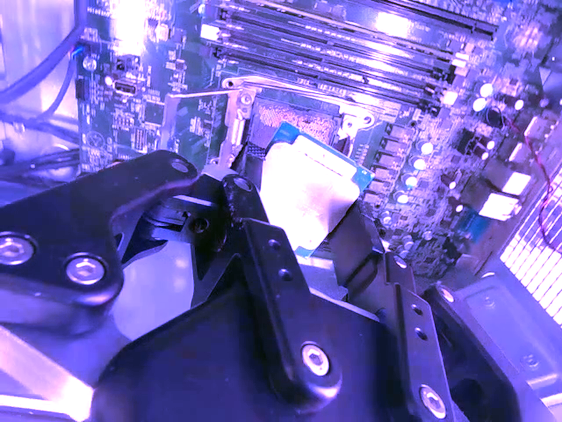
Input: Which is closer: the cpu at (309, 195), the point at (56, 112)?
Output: The cpu at (309, 195)
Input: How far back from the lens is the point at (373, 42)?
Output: Roughly 0.21m
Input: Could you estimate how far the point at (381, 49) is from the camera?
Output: Roughly 0.21m
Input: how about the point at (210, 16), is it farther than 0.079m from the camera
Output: Yes
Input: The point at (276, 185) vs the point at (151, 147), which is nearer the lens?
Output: The point at (276, 185)
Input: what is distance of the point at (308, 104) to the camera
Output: Roughly 0.23m
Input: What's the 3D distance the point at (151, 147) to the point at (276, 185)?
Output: Roughly 0.14m
